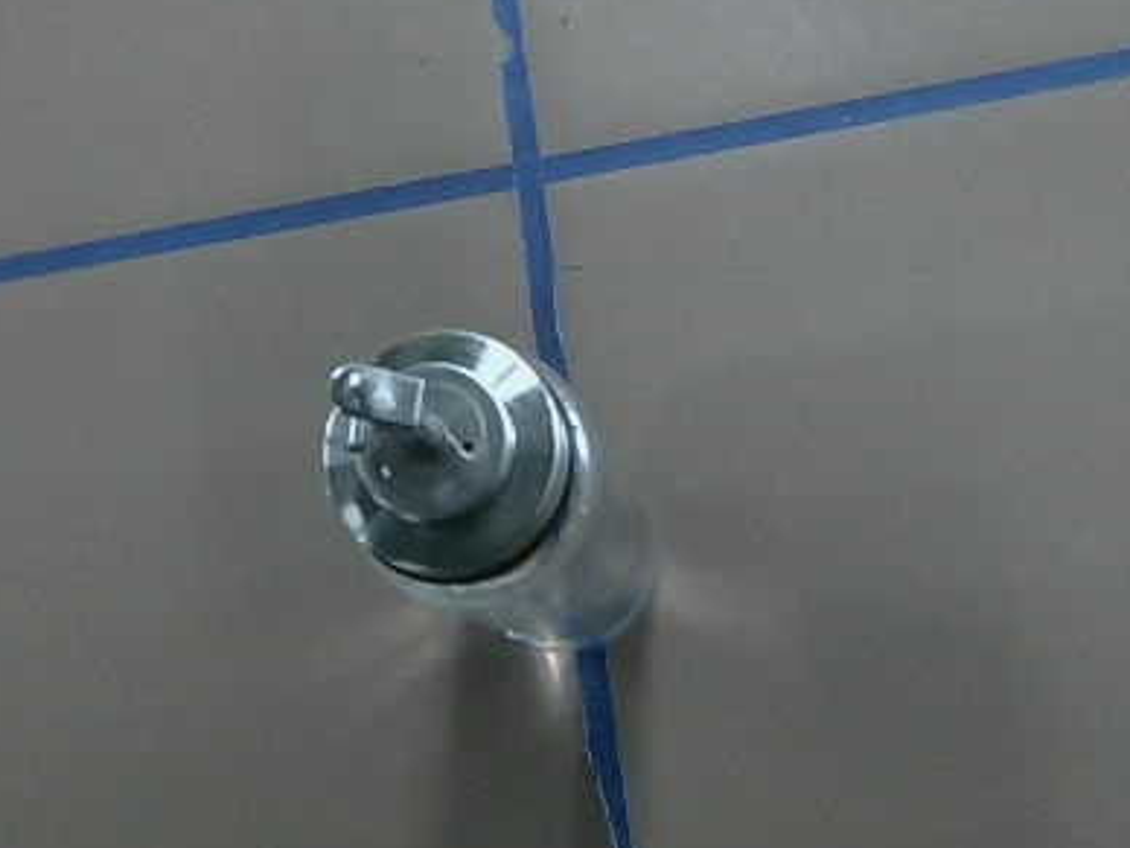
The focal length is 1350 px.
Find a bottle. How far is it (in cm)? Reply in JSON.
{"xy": [473, 493], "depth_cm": 27.5}
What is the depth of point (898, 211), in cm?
45.7
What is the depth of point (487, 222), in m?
0.478
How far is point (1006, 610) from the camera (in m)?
0.411
